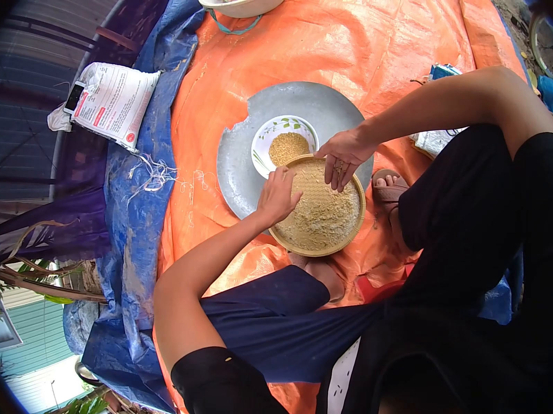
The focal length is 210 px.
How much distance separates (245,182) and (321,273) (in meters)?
0.377

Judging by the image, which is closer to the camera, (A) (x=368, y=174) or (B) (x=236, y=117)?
(A) (x=368, y=174)

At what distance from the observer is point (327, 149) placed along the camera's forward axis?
383 mm

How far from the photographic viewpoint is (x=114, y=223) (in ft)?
2.851

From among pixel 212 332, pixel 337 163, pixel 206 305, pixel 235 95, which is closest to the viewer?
pixel 212 332

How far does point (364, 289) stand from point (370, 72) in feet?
2.238

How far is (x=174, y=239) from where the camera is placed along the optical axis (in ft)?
2.774

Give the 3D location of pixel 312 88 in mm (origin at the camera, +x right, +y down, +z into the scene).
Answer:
(114, -371, 586)

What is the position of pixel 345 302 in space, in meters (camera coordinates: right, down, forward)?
(0.223, 0.313, 0.614)

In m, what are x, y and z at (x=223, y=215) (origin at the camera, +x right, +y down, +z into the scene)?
(-0.179, 0.030, 0.699)

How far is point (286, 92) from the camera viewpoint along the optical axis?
0.627 metres

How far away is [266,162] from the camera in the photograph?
0.644 metres

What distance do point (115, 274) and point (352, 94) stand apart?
134.6 centimetres

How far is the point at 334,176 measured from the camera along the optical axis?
1.410 ft

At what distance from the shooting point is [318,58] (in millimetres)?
588

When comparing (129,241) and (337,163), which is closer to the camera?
(337,163)

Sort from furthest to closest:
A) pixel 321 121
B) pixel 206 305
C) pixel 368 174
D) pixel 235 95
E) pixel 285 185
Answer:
pixel 235 95 > pixel 321 121 > pixel 368 174 > pixel 285 185 > pixel 206 305

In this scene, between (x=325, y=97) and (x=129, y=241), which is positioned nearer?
(x=325, y=97)

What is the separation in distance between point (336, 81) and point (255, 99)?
281 millimetres

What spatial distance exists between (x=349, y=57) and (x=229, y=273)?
86.0 centimetres

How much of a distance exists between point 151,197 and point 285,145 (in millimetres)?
598

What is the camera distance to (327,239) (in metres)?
0.565

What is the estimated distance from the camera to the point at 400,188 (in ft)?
1.714
